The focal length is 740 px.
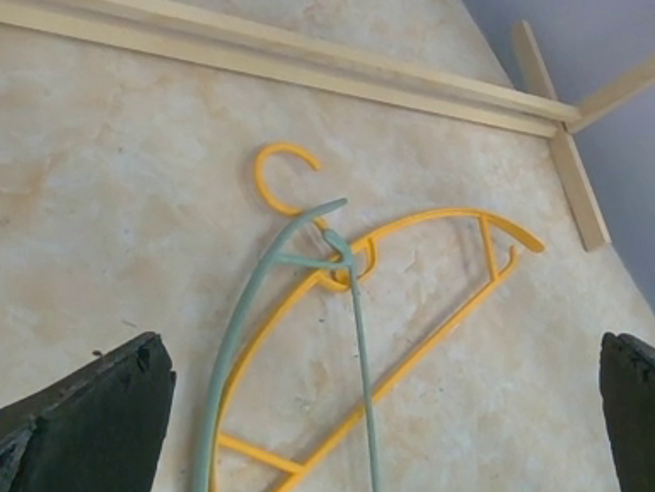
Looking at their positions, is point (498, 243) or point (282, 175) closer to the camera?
point (282, 175)

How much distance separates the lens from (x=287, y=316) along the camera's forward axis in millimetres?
479

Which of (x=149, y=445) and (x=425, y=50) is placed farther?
(x=425, y=50)

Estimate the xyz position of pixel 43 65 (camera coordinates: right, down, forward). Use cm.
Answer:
(-16.7, -10.6, 45.0)

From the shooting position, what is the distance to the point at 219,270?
0.463 metres

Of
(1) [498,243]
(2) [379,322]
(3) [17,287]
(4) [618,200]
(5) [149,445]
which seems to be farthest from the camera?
(4) [618,200]

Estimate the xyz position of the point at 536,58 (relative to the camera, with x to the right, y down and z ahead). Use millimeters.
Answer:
(229, -204, 791)

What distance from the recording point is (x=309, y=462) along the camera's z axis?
43.2 centimetres

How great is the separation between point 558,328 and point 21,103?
0.466m

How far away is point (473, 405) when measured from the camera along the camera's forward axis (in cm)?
54.6

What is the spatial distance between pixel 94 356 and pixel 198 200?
12.5 cm

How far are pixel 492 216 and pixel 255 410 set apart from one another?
0.302 meters

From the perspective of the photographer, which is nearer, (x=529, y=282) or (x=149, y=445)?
(x=149, y=445)

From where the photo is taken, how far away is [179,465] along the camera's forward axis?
39.8 centimetres

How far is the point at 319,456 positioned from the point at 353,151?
0.816 feet

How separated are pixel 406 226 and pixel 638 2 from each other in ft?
1.270

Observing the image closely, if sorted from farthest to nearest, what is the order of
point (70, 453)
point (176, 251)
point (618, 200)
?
point (618, 200) > point (176, 251) > point (70, 453)

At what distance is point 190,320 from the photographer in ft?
1.433

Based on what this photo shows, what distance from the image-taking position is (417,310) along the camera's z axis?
553mm

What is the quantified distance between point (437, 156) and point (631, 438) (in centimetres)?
53.7

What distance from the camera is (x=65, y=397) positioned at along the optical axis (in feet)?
0.357

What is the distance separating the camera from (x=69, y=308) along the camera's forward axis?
39.8cm

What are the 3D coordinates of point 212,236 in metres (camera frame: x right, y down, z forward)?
(-0.071, -0.006, 0.471)
